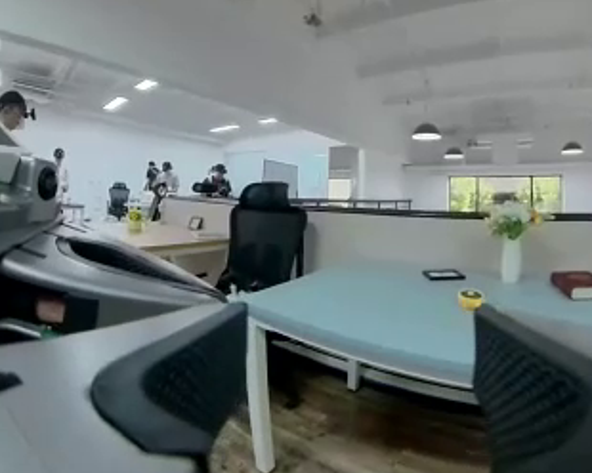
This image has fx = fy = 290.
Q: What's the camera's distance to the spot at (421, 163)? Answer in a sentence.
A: From the viewpoint of this photo, the spot at (421, 163) is 6.61 m away.
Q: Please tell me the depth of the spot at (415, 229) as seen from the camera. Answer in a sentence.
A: The estimated depth of the spot at (415, 229) from the camera is 1.33 m.
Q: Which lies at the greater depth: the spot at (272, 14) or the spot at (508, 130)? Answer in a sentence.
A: Between the spot at (508, 130) and the spot at (272, 14), the one that lies farther from the camera is the spot at (508, 130).
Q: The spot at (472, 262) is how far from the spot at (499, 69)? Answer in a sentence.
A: As the crow flies, the spot at (499, 69) to the spot at (472, 262) is 4.67 m.
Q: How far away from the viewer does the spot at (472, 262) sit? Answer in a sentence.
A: The depth of the spot at (472, 262) is 1.17 m.
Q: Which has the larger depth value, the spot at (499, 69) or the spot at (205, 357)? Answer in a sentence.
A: Seen from the camera, of the spot at (499, 69) and the spot at (205, 357) the further one is the spot at (499, 69).
